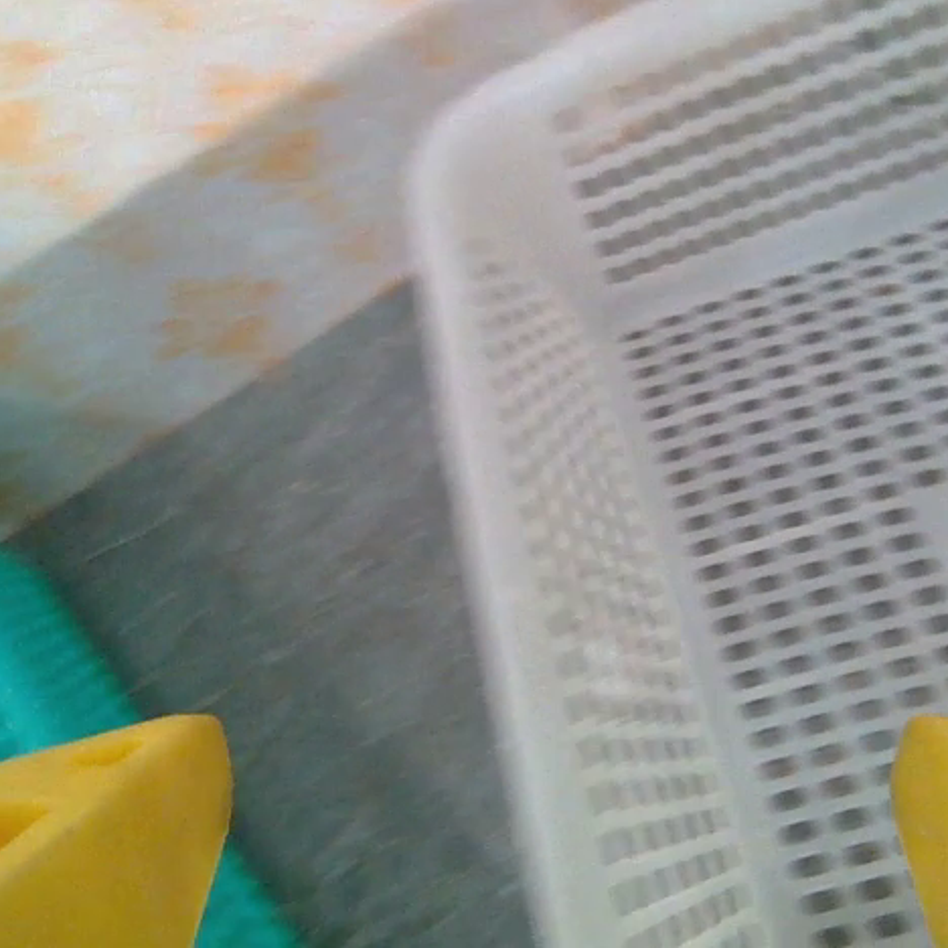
The horizontal offset in the image from the tool tip to the white basket located at 809,268 is 100 millimetres to the right.
Ignoring sideways offset, the teal basket located at 5,679 is ahead of the fingertips along the gripper's axis by 102 millimetres.
Looking through the camera, the white basket located at 809,268 is about 318 millimetres away.
